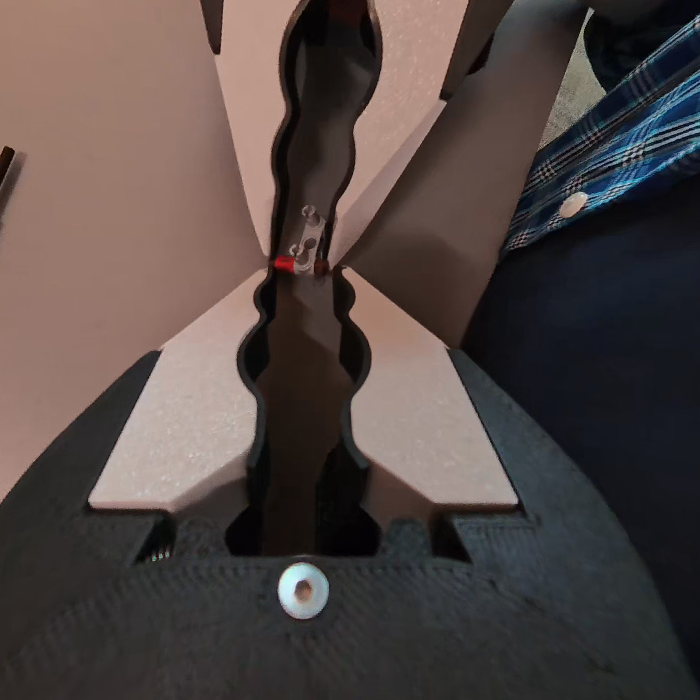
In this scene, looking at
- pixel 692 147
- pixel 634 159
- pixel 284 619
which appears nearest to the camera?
pixel 284 619

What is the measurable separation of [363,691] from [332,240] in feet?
0.383

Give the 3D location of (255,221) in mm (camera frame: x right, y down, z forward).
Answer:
(-34, -45, 134)

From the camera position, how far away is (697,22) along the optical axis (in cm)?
14.9

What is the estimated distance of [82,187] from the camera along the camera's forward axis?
0.128m

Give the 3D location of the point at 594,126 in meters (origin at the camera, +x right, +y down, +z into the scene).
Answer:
(0.105, -0.100, 0.182)

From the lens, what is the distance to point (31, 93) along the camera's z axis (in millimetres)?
124

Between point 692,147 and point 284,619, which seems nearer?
point 284,619

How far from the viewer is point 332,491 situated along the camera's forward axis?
148mm

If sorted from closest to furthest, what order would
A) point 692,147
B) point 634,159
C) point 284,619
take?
point 284,619 → point 692,147 → point 634,159

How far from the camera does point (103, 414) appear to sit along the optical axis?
0.244ft

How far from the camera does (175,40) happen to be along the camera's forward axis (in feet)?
0.484

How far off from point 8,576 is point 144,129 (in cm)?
14.8

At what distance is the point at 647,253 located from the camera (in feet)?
0.429

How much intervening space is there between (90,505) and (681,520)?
0.119m

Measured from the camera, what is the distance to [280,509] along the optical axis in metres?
0.141

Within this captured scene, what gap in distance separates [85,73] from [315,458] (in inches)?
6.62

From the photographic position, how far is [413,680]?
0.047 metres

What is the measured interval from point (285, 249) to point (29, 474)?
0.112m

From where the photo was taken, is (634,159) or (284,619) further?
(634,159)

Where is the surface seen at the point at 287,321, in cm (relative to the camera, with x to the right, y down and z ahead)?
(-2.5, -1.2, 15.1)

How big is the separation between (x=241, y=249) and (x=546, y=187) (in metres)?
0.145

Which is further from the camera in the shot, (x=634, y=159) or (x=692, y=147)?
(x=634, y=159)
